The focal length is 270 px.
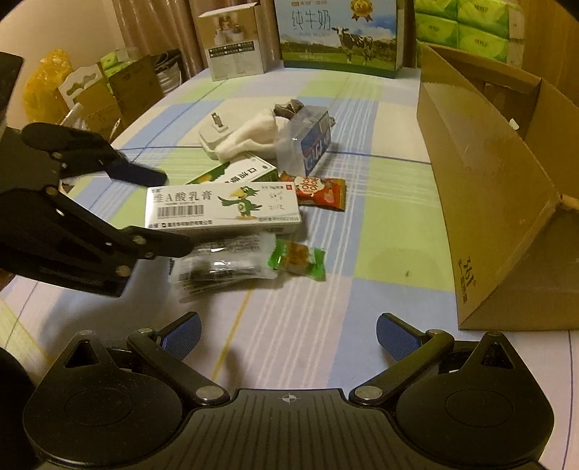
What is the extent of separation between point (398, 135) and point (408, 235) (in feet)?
0.59

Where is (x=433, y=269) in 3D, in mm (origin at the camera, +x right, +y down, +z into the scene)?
(119, 16, 200)

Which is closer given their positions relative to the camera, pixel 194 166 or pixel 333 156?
pixel 333 156

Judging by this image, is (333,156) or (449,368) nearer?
(449,368)

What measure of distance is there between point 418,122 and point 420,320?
0.31 m

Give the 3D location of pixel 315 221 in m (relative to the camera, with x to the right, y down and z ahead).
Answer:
(0.023, -0.027, 0.247)

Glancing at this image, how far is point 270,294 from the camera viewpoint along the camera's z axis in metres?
0.20

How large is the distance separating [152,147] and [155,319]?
319 mm

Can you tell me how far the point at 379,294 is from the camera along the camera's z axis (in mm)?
194

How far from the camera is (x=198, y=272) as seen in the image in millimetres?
198

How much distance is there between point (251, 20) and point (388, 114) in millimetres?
378

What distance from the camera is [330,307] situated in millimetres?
193

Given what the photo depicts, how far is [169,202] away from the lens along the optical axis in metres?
0.20

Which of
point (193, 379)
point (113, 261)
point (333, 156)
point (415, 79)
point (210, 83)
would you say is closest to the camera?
point (193, 379)

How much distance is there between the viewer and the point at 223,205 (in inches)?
8.07

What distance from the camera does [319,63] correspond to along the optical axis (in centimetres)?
50.9

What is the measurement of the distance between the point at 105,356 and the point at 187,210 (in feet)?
0.50

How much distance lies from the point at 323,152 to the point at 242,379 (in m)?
0.25

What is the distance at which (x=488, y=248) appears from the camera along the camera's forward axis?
0.433 feet

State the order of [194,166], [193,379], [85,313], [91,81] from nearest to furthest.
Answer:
[193,379] → [85,313] → [194,166] → [91,81]

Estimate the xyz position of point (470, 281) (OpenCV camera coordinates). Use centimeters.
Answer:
(12.5, 2.1, 15.6)

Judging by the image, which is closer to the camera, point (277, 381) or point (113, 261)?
point (113, 261)

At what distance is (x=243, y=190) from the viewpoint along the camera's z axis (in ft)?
0.70
